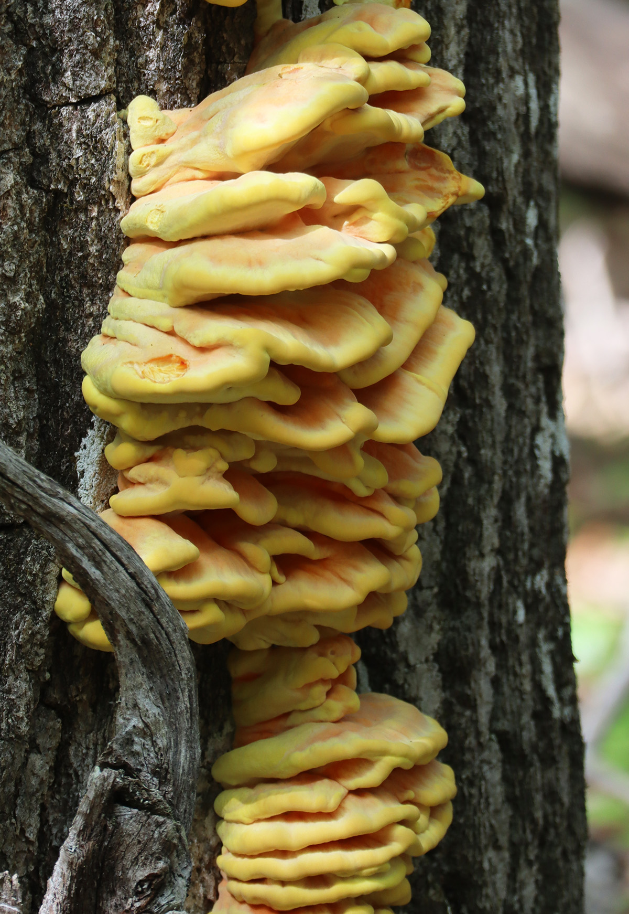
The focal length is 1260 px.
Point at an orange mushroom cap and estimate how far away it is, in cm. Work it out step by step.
Pixel: (243, 126)
Endpoints: (132, 176), (349, 77)
Size in the image = sqrt((349 - 132)^2 + (176 - 77)^2) = 239 px
True size ≈ 14.0 cm
Depth = focal length * true size / size in the image = 1260 * 14.0 / 239 = 73.8 cm
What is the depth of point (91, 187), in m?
0.81
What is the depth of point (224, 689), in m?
0.89
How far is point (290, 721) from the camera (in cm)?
86.4
